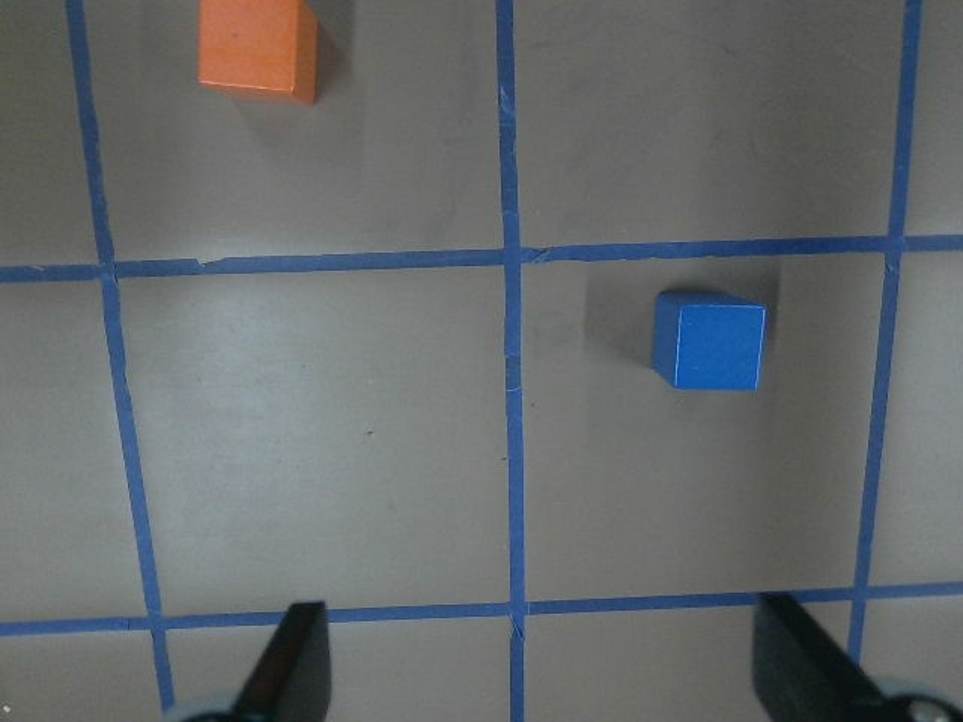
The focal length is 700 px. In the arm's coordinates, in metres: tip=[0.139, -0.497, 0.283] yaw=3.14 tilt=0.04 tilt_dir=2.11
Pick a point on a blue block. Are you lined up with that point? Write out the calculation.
Blue block: pixel (707, 345)
Going straight down, the gripper lands at: (494, 385)
Gap right in the image ~ 0.118 m
Gap up in the image ~ 0.029 m
Image right, in the arm's axes = (cos(yaw), sin(yaw)) = (cos(3.14), sin(3.14)) = (-1.000, 0.002)
Image up, in the arm's axes = (-sin(yaw), cos(yaw)) = (-0.002, -1.000)
Move = gap right * image right + gap up * image up = 0.118 * (-1.000, 0.002) + 0.029 * (-0.002, -1.000) = (-0.118, -0.029) m
Target = tip + move = (0.139, -0.497) + (-0.118, -0.029) = (0.021, -0.526) m
Length of the move = sqrt((-0.118)**2 + (-0.029)**2) = 0.122 m
Lined up (within 0.02 m)? 0.122 >= 0.02, so no
